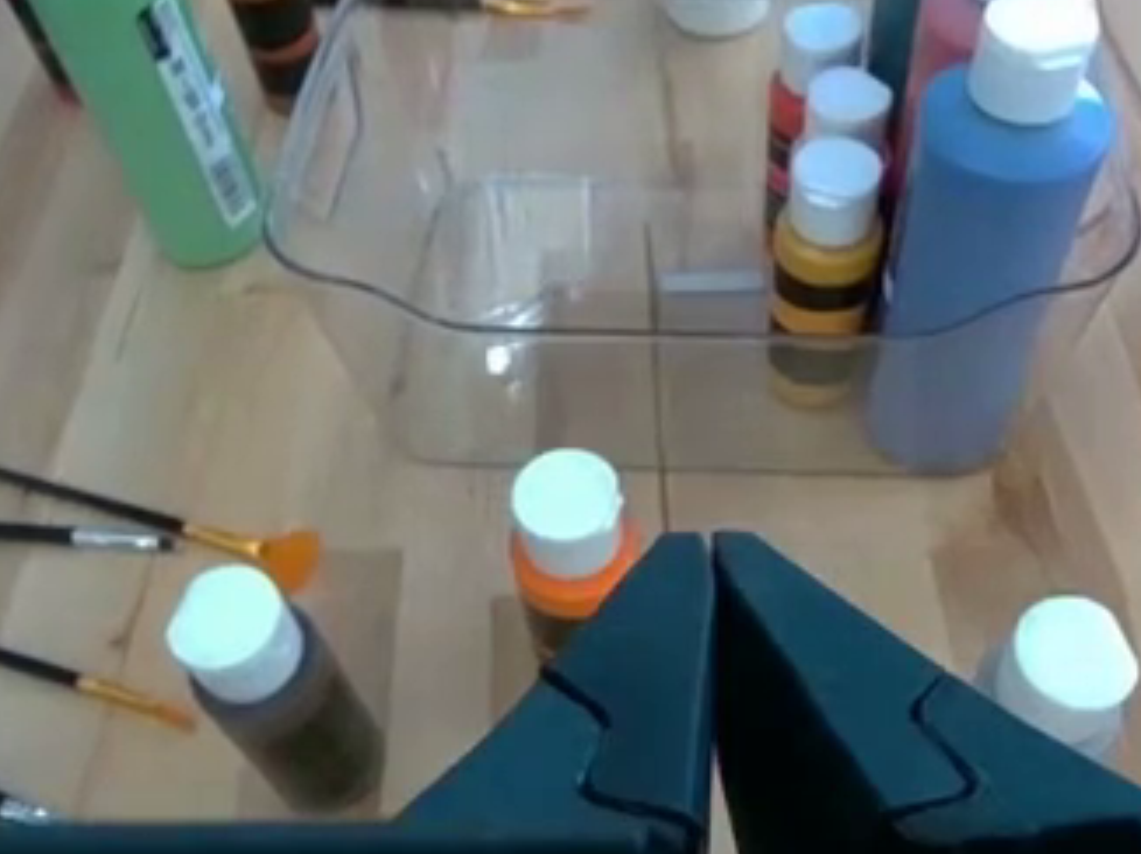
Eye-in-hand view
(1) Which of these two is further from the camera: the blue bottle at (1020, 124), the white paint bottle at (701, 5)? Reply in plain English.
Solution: The more distant is the white paint bottle.
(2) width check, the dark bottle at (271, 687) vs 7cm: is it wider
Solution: No
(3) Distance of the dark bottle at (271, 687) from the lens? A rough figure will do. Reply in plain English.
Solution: It's 27cm away.
